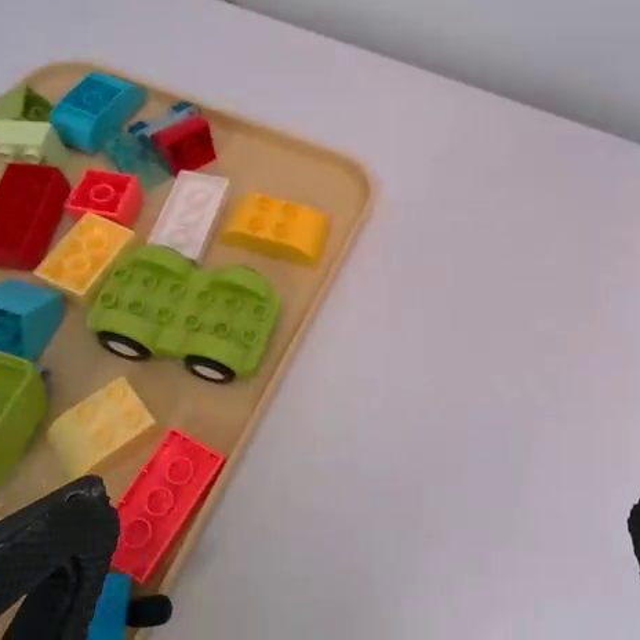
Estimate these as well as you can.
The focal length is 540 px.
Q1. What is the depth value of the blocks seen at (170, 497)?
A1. approx. 25.6 centimeters

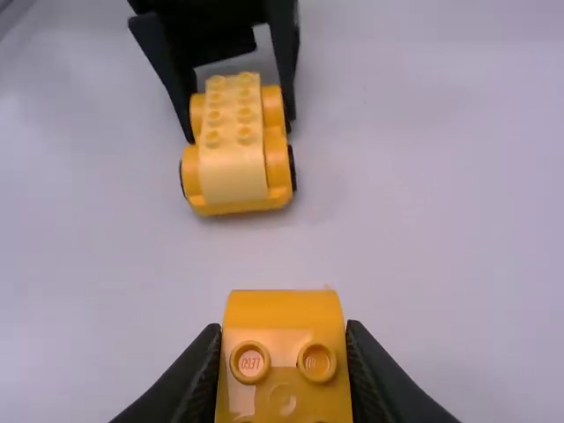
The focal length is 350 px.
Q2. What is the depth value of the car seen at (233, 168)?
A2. approx. 17.4 centimeters

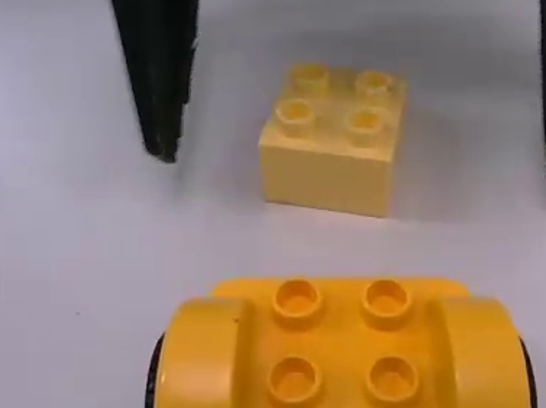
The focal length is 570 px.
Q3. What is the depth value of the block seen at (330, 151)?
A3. approx. 13.3 centimeters

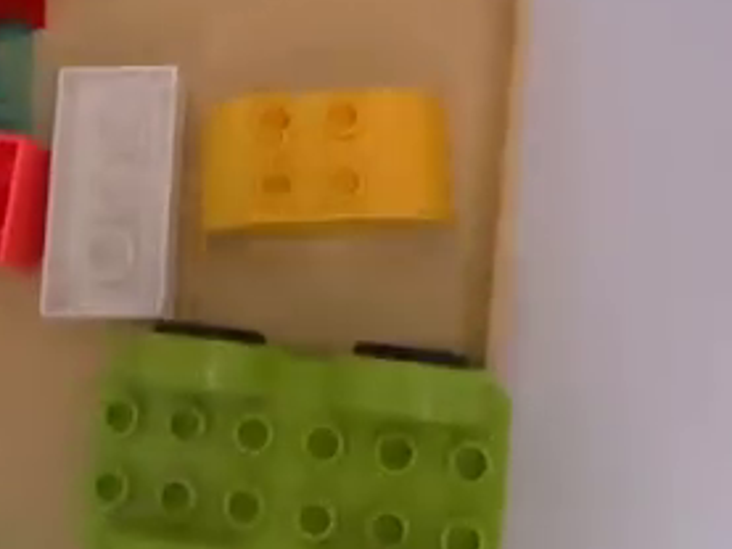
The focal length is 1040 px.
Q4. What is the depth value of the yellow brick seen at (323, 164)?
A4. approx. 24.4 centimeters

